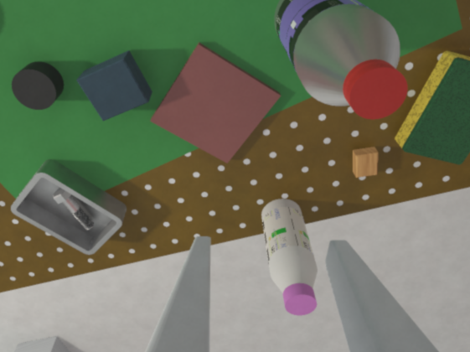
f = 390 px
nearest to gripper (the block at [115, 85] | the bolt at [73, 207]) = The block.
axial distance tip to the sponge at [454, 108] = 248 mm.
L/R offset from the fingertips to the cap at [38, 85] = 188 mm to the left.
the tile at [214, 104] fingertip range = 277 mm.
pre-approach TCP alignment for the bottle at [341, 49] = 55 mm to the right, 31 mm up.
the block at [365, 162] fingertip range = 328 mm.
